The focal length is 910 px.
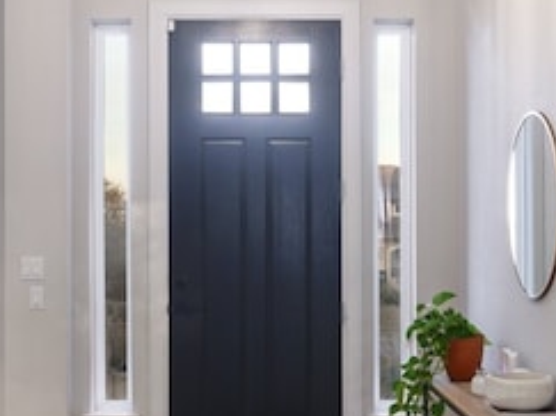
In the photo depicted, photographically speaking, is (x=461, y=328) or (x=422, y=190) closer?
(x=461, y=328)

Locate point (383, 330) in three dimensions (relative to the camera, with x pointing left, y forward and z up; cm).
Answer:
(-55, 481, -65)

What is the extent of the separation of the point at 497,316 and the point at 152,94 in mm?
2078

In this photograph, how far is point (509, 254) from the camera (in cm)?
376

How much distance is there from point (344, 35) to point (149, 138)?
1.14 metres

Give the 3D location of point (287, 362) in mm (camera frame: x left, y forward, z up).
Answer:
(-46, 4708, -806)

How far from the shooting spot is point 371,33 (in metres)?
4.86

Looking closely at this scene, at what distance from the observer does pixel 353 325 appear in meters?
4.69

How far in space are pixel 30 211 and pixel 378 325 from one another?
1.89 m

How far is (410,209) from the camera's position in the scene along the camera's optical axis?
4.83 meters

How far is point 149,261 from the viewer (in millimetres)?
4703

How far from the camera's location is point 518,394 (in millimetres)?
3051

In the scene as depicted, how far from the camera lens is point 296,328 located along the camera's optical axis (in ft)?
15.5

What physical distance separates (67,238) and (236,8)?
1481mm

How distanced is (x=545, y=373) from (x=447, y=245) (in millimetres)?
1567

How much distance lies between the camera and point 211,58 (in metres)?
4.81

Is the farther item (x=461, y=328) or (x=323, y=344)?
(x=323, y=344)

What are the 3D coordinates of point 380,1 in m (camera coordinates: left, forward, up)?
(-0.53, 4.84, 1.07)

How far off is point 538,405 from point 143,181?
2448mm

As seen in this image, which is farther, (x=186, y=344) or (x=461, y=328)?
(x=186, y=344)

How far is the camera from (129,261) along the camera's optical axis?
4743 mm
